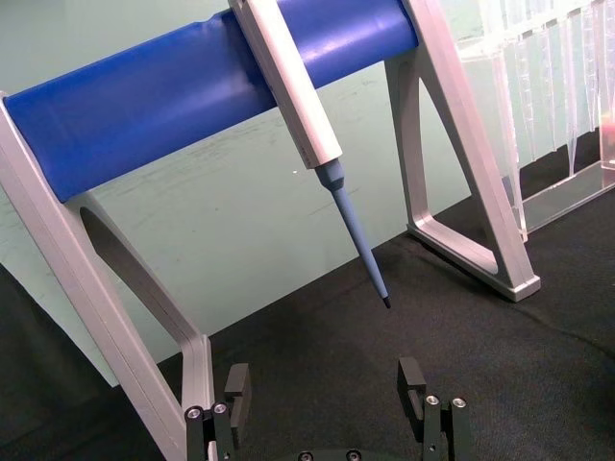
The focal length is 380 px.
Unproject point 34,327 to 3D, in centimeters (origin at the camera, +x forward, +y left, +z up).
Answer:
(58.1, 42.6, -16.0)

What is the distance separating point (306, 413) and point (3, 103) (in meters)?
0.284

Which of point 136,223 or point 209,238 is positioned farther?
point 209,238

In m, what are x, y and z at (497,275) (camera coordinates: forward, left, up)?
(0.307, -0.153, -0.041)

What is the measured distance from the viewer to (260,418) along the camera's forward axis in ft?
0.945

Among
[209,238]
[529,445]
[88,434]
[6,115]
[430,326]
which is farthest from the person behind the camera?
[209,238]

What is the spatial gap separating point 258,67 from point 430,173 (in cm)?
62.1

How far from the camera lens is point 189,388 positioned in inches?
13.17

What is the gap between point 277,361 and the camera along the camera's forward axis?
13.29 inches

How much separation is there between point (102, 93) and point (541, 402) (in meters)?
0.324

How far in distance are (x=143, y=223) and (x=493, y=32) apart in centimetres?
56.3

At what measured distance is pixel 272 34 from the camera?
0.702 feet

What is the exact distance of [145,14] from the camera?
56.0 cm

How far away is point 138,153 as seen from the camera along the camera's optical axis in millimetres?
241

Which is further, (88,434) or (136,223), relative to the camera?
(136,223)

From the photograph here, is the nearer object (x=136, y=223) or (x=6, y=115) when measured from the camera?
(x=6, y=115)

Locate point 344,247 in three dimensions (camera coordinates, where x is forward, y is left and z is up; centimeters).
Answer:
(77.0, -7.2, -4.5)

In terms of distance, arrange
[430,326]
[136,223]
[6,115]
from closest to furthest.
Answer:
[6,115]
[430,326]
[136,223]

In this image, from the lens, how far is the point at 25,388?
556mm

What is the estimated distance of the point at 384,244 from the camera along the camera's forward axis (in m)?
0.445

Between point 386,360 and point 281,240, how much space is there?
1.481 feet

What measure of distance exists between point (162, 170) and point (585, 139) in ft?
2.017

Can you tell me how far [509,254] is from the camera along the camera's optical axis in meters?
0.286
